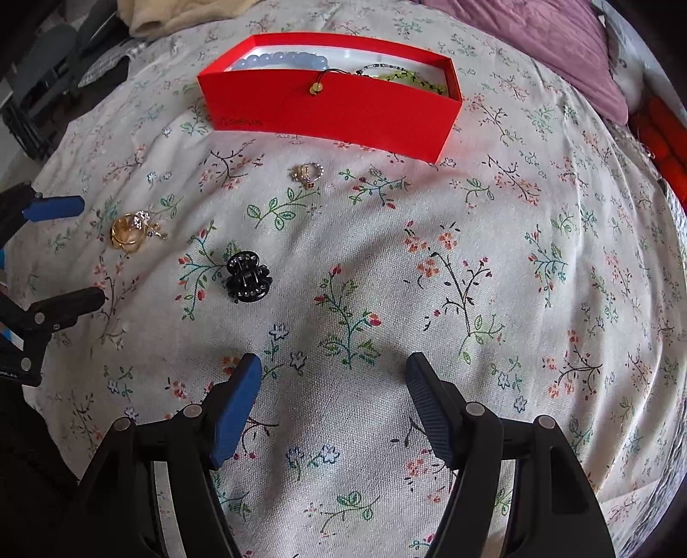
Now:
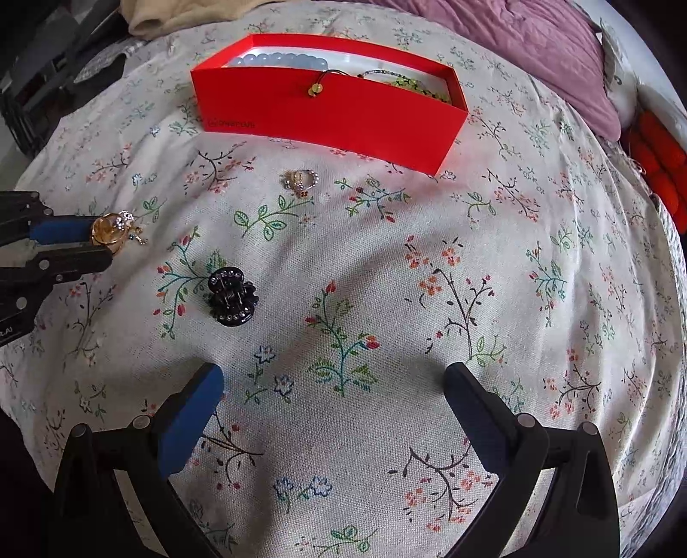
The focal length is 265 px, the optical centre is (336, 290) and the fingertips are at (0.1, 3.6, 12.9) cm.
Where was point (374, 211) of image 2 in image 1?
[376, 199]
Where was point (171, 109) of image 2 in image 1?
[181, 110]
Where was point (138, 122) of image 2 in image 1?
[149, 124]
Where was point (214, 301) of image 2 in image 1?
[233, 282]
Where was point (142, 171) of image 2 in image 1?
[157, 170]
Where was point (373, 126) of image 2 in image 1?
[373, 119]
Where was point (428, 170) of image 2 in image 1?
[428, 158]
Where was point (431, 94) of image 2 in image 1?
[429, 85]
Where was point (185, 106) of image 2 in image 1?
[195, 106]
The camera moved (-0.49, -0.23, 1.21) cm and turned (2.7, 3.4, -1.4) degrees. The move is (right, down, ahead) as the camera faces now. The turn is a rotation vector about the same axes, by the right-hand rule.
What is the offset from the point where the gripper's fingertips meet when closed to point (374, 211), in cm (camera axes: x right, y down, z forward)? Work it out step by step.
Same point in image 1: (376, 199)
Lens distortion: small
Without the rotation = (376, 199) rotated by (-2.7, -3.4, 1.4) degrees = (362, 214)
Disparity in x = 362 − 374 = -12 px
Pixels from centre = 362 − 336 = 26 px
Depth = (focal length × move right − pixels from centre × move ahead) / disparity = (265 × (-0.49) − 26 × 1.21) / (-12) = (-129.85 − 31.46) / (-12) = -161.31 / (-12) = 13.4 cm
Right of the camera ≈ 2.0 cm
Down from the camera ≈ -4.2 cm
Offset = (right, down, depth) − fingertips = (2.0, -4.2, 13.4) − (0.1, 3.6, 12.9) = (1.9, -7.8, 0.5) cm
Between the fingers? no
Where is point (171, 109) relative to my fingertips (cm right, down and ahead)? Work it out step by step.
Same point in image 1: (181, 110)
Lens distortion: too large to triangulate
Depth ≈ 15.9 cm
Right of the camera ≈ -14.7 cm
Down from the camera ≈ -16.1 cm
Offset = (right, down, depth) − fingertips = (-14.7, -16.1, 15.9) − (0.1, 3.6, 12.9) = (-14.8, -19.7, 3.0) cm
Between the fingers? no
